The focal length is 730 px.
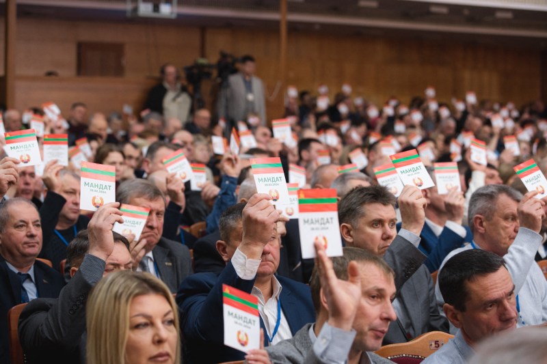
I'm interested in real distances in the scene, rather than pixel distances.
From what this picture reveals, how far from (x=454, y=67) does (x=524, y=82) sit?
2344 millimetres

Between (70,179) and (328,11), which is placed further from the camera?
(328,11)

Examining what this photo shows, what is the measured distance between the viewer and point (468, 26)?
640 inches

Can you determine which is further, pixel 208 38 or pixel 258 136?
pixel 208 38

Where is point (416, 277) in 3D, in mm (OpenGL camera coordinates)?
(753, -503, -3828)

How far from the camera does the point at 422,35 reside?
17250 millimetres

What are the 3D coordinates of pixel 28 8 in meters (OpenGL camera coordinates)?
(-4.49, 3.18, -13.34)

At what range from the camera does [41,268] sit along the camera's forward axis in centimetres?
402

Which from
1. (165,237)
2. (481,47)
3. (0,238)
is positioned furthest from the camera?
(481,47)

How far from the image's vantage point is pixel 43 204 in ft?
15.1

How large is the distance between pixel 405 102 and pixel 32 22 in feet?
28.8

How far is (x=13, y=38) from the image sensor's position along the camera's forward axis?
10531 millimetres

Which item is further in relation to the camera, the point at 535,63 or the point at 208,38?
the point at 535,63

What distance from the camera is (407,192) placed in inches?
130

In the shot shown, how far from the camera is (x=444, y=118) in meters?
13.3

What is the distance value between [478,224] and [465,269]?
1.17 meters

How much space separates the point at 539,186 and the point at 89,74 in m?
12.1

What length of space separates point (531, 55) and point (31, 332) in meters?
18.8

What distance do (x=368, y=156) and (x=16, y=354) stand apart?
5.56 metres

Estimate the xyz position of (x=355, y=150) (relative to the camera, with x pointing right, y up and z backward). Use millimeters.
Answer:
(832, 320, -7410)

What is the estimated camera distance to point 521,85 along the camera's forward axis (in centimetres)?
1938

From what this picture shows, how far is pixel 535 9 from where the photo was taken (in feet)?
49.9

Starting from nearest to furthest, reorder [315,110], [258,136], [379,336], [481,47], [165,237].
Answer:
[379,336] < [165,237] < [258,136] < [315,110] < [481,47]
